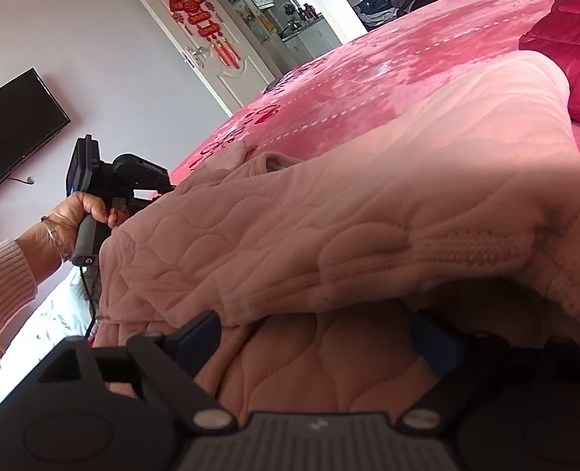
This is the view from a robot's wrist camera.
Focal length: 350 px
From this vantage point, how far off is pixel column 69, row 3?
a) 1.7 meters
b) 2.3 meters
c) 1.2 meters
a
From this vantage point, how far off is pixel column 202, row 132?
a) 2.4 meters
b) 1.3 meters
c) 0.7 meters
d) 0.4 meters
a
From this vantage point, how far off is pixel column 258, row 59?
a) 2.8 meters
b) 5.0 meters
a
